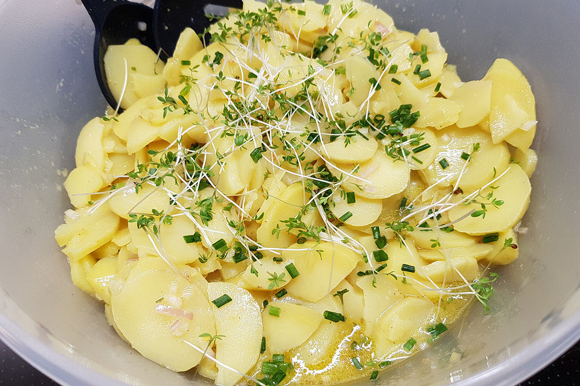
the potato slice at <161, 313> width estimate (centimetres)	5.2
